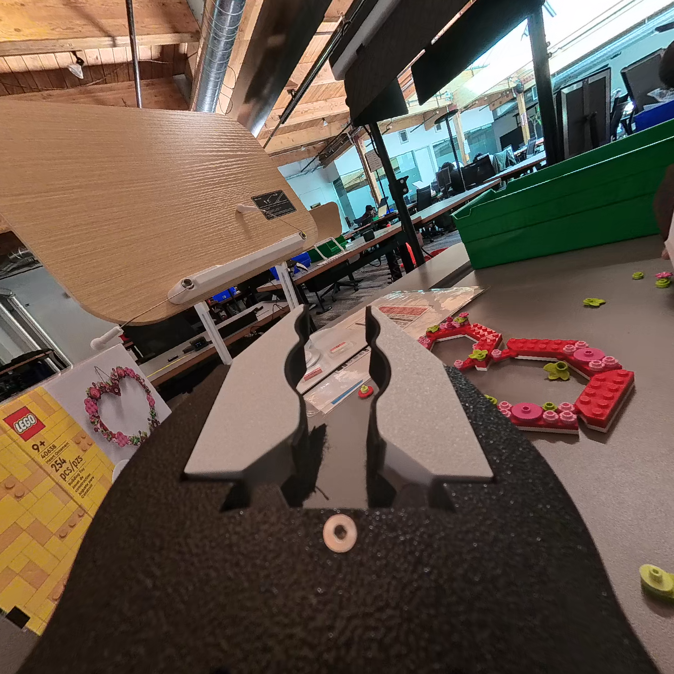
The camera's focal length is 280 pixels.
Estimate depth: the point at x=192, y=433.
I'd estimate 0.071 metres.
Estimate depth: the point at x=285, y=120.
I'd estimate 4.923 metres.
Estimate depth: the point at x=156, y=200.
I'd estimate 0.313 metres.
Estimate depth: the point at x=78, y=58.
I'd estimate 2.783 metres.
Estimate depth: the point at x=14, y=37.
I'd estimate 2.087 metres.
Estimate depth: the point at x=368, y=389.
I'd estimate 0.285 metres.
